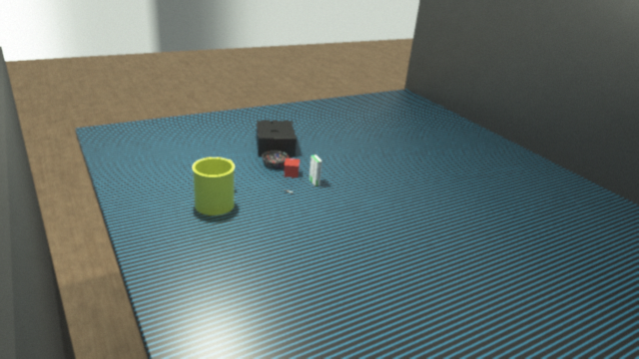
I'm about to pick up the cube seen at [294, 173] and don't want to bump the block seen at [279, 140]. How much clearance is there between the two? approx. 66 mm
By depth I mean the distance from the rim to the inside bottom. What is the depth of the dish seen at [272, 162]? approx. 17 mm
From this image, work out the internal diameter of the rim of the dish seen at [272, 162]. approx. 58 mm
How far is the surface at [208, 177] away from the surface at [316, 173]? approx. 257 mm
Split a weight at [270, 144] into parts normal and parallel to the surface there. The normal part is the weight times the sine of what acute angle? approx. 0°
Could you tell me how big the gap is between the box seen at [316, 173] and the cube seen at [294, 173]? approx. 27 mm
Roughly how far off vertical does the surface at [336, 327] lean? approx. 90°
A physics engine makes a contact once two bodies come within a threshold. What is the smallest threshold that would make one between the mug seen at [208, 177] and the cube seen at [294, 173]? approx. 125 mm
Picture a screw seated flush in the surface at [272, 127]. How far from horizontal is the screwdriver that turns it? approx. 88°
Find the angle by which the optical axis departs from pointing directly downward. approx. 61°
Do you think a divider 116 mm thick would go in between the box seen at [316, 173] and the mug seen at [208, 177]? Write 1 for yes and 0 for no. 1
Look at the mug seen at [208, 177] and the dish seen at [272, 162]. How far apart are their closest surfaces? approx. 117 mm
